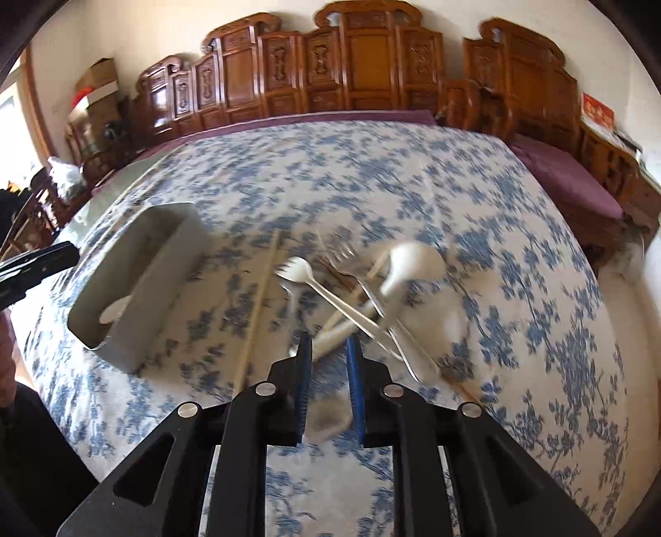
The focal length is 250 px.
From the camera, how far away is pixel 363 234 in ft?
0.906

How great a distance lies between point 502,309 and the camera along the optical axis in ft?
0.641

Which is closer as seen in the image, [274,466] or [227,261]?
[274,466]

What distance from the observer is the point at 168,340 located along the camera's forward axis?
0.211 m

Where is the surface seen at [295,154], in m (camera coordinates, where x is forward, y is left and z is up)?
(0.441, 0.064, 0.236)

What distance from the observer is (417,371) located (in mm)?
172

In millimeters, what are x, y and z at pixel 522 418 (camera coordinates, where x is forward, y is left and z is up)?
(131, -149, -108)

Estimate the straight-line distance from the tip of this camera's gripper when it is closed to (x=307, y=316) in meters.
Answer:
0.089

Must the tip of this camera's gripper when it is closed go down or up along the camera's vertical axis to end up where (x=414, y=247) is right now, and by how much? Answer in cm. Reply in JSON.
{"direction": "up", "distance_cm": 6.5}

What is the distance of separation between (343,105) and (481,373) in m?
1.267

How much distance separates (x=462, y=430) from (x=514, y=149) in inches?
37.22

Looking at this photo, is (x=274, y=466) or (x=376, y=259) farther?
(x=376, y=259)

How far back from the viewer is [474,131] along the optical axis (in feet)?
1.823

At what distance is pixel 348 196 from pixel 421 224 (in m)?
0.106

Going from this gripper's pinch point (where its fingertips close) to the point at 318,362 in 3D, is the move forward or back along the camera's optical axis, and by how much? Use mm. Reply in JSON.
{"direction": "forward", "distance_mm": 59}

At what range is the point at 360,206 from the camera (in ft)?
1.013

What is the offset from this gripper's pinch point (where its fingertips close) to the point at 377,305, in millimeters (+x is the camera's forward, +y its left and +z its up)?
(75, -39, 15)

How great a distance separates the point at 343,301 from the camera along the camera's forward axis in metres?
0.208

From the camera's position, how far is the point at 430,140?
0.453 meters

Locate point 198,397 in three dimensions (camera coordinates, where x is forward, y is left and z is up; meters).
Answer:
(0.174, 0.108, -0.098)

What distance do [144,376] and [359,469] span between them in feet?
0.685

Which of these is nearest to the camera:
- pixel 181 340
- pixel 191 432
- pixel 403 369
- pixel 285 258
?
pixel 191 432

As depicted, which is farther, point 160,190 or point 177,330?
point 160,190

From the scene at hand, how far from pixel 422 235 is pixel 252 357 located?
0.213m

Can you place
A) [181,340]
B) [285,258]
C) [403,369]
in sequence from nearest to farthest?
[403,369]
[181,340]
[285,258]

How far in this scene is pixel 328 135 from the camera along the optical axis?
500 mm

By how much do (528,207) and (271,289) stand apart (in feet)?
1.250
